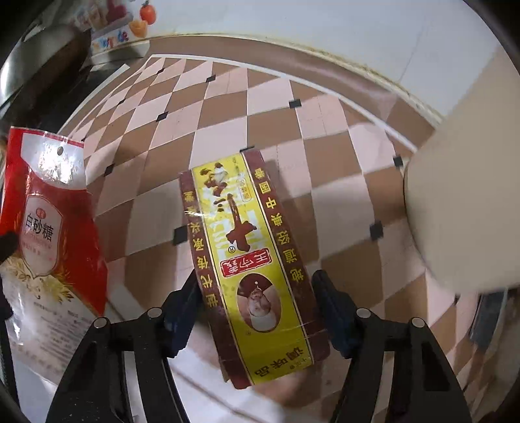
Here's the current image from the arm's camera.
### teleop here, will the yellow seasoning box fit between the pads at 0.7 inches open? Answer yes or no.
no

